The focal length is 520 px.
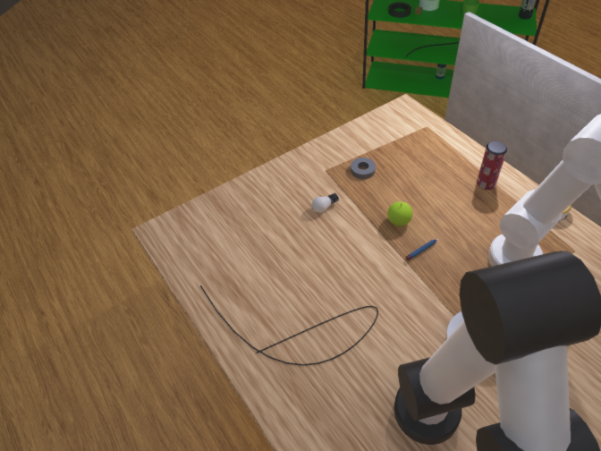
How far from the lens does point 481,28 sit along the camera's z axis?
1.617m

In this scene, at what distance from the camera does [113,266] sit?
83.17 inches

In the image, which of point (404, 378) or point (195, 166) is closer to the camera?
point (404, 378)

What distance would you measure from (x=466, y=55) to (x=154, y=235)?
46.24 inches

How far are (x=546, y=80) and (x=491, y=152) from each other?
0.399 meters

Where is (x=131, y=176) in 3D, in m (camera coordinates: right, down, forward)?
(-0.787, -0.228, 2.454)

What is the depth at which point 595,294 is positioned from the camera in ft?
1.622

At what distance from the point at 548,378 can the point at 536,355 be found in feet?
0.104

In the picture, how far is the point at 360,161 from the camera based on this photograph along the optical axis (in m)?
1.472

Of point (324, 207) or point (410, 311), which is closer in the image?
point (410, 311)

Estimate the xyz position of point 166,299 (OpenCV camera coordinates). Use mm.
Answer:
(-508, 281, 1992)

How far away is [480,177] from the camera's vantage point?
137.9 cm

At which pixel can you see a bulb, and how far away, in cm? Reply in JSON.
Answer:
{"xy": [324, 202], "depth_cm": 135.4}

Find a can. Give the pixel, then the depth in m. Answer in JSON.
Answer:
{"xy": [491, 165], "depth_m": 1.326}

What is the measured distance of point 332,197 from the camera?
53.99 inches

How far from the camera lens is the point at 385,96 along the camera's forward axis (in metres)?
2.760

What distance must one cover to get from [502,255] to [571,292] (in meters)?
0.744

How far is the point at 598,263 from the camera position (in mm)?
1220

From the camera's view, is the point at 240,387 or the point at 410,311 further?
the point at 410,311
